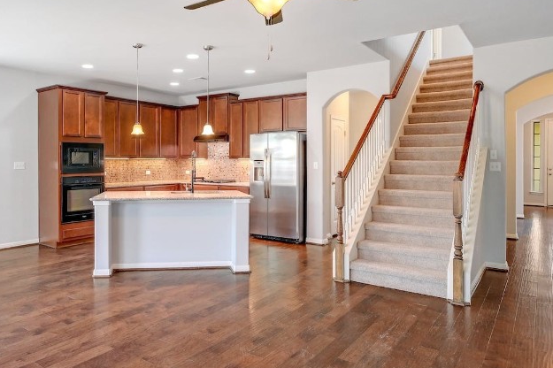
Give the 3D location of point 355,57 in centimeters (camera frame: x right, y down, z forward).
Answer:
(102, -175, 606)

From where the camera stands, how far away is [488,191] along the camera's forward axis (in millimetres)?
5562

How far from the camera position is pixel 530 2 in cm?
410

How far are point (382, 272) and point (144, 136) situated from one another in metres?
5.05

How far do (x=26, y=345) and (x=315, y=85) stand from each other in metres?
5.39

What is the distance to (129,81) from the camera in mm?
7189

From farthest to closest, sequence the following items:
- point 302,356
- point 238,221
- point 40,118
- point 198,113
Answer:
1. point 198,113
2. point 40,118
3. point 238,221
4. point 302,356

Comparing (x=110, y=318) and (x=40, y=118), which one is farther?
(x=40, y=118)

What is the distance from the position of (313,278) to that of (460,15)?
3.05 metres

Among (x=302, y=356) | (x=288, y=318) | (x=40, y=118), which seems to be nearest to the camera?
(x=302, y=356)

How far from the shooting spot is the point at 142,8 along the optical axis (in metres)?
3.68

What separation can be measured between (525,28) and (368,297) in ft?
10.7

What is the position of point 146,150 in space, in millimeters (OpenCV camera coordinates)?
(-2526, -642, 7844)

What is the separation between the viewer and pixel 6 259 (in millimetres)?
5197

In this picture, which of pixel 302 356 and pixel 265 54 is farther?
pixel 265 54

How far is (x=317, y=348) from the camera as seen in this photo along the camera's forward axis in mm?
3158

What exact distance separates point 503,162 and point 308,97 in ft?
9.25

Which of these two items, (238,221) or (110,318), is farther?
(238,221)

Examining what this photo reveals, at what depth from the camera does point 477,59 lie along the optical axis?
18.4 ft

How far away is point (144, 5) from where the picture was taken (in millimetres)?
3623

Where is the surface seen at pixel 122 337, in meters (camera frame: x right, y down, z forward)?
(-1.17, 1.14, 3.10)

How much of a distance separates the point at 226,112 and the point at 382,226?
389cm

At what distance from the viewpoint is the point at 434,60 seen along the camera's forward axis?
27.4 ft
